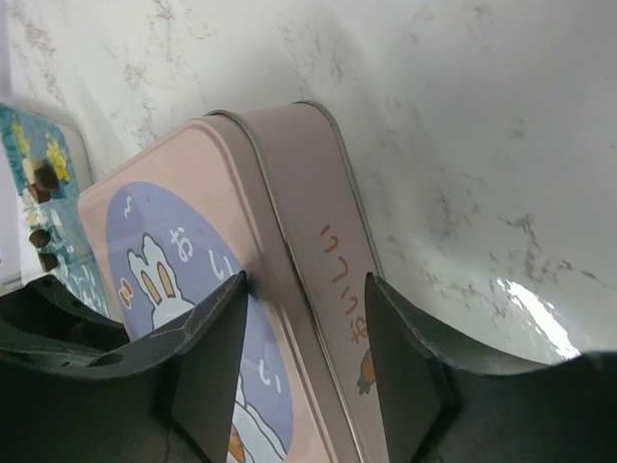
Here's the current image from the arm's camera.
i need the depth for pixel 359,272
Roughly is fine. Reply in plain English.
The z-distance from the camera to pixel 359,272 is 17 cm.
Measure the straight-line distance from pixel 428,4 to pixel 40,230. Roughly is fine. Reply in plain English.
As the crow flies, pixel 428,4 to pixel 40,230 is 62 cm.
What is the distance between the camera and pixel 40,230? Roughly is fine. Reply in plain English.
Pixel 40,230 is at a depth of 57 cm.
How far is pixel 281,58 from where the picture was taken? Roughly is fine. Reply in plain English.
The distance between the lens and pixel 281,58 is 18 cm.
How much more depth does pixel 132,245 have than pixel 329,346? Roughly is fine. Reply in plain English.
From the viewpoint, pixel 132,245 is farther than pixel 329,346 by approximately 6 cm.
